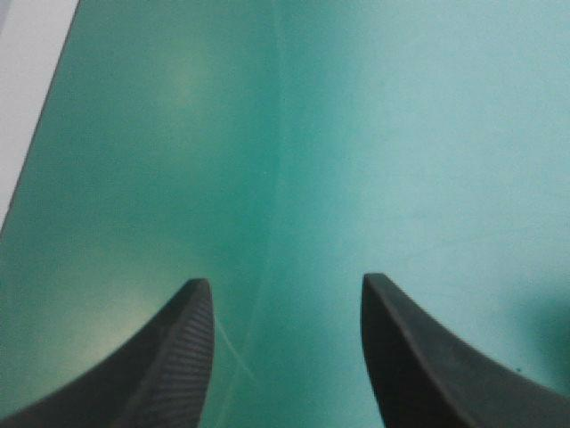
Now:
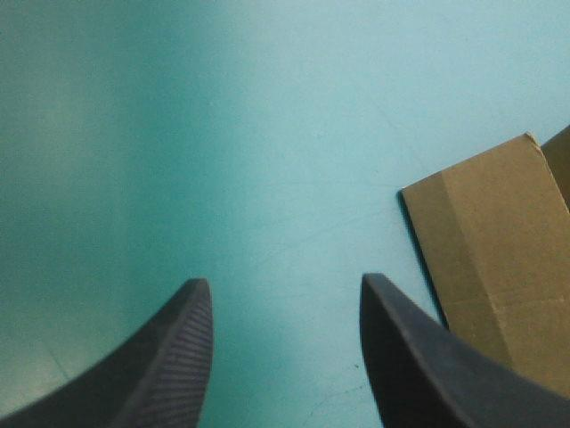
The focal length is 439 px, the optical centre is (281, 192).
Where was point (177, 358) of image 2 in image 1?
on the gripper
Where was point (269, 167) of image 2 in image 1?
[436, 158]
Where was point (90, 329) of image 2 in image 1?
[244, 283]
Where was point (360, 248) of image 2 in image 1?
[527, 260]
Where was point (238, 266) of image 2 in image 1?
[390, 253]
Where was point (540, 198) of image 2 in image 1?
out of view
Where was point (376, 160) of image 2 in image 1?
[559, 168]
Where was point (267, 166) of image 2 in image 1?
[435, 156]
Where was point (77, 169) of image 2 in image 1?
[249, 133]
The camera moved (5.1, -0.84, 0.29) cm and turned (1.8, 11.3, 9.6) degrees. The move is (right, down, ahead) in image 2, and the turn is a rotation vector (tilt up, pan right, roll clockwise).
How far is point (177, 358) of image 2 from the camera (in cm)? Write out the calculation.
In image 1: it moves with the camera, so can't triangulate
Depth ~ 8.7 cm
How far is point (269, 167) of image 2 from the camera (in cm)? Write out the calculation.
In image 1: (436, 158)
Lens distortion: small
Without the rotation = (436, 158) rotated by (-1.8, -11.3, -9.6) degrees = (338, 156)
Parallax in x = 338 - 269 = 69 px
Pixels from centre = 338 - 281 = 57 px
Depth = (focal length * move right - pixels from centre * move ahead) / parallax = (439 * 5.1 - 57 * 0.29) / 69 = (2238.9 - 16.53) / 69 = 2222.37 / 69 = 32.2 cm
